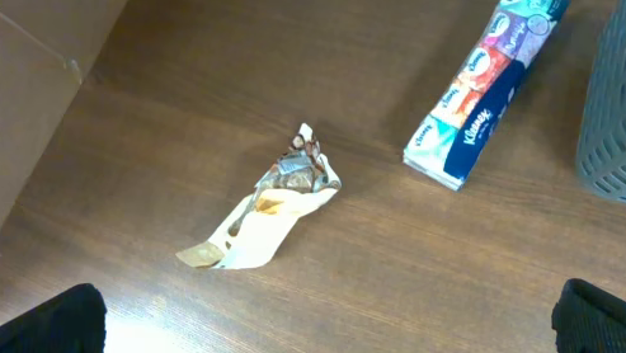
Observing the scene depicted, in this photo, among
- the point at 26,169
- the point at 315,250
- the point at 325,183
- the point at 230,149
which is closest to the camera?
the point at 325,183

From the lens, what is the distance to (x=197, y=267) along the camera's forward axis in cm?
47.4

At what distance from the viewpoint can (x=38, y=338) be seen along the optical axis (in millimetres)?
74

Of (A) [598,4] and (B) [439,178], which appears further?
(A) [598,4]

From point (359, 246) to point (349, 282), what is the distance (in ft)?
0.138

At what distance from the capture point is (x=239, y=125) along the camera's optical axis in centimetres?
56.6

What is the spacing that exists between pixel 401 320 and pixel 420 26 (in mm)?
381

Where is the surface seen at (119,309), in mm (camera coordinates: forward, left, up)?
(92, 41, -28)

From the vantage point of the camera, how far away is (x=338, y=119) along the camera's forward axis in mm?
537

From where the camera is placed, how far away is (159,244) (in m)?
0.543

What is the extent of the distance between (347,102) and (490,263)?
0.265m

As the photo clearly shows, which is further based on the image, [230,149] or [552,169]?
[230,149]

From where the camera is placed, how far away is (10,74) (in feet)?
1.768

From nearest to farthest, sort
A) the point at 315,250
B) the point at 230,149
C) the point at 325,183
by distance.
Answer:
the point at 325,183 < the point at 315,250 < the point at 230,149

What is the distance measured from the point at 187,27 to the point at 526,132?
1.657 feet

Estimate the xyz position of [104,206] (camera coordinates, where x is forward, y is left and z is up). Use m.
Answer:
(0.577, 0.277, -0.039)

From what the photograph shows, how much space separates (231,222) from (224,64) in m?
0.234

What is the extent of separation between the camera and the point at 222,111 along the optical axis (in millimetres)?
578

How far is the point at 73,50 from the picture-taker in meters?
0.608

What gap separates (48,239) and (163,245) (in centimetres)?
16.7

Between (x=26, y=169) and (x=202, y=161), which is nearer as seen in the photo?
(x=202, y=161)

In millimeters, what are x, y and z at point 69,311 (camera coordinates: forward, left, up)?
(81, 45, -25)

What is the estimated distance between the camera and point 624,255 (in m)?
0.420
